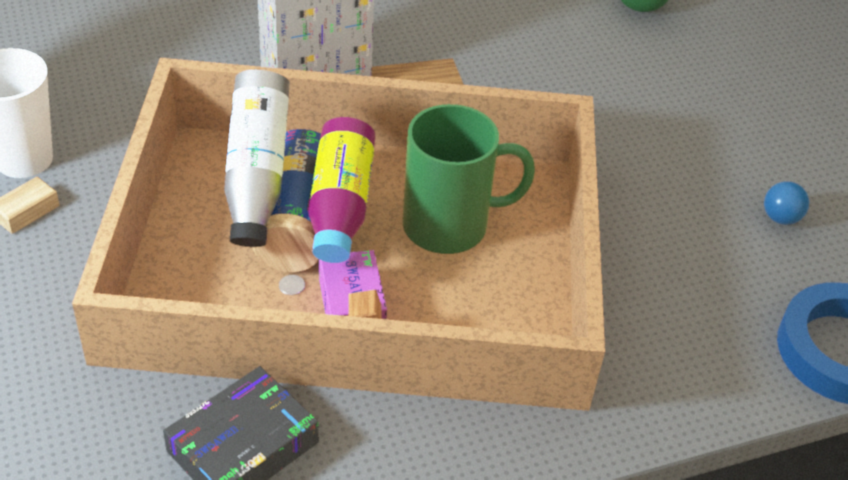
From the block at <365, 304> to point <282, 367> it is 8 centimeters.
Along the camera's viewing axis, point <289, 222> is 98 centimeters out.
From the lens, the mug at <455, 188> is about 100 centimeters away.
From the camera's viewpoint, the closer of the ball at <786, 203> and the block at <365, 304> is the block.
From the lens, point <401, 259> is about 105 centimeters away.
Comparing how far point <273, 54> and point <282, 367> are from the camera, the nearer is point <282, 367>.
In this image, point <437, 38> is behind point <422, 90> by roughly 18 centimeters.
